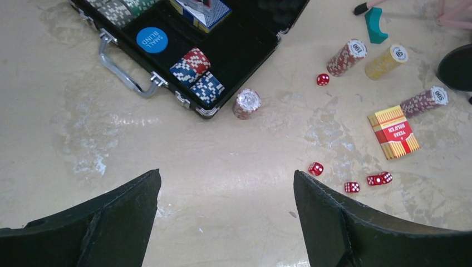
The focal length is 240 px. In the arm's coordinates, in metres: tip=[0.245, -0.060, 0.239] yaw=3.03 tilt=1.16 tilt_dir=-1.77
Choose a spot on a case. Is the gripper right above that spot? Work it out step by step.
Case: at (238, 45)
Going straight down, the gripper lands at: (203, 196)
Error right in the picture: about 0.049 m
Error up in the picture: about 0.264 m
Picture right, in the arm's axes = (cos(yaw), sin(yaw)) = (cos(3.03), sin(3.03)) = (-0.994, 0.111)
Picture up, in the arm's axes = (-sin(yaw), cos(yaw)) = (-0.111, -0.994)
Move = error right * picture right + error up * picture up = 0.049 * (-0.994, 0.111) + 0.264 * (-0.111, -0.994) = (-0.078, -0.257) m
Target = tip + move = (0.245, -0.060) + (-0.078, -0.257) = (0.167, -0.317) m
Length of the move = sqrt((-0.078)^2 + (-0.257)^2) = 0.269 m
Lined up (within 0.02 m)? 0.269 >= 0.02, so no
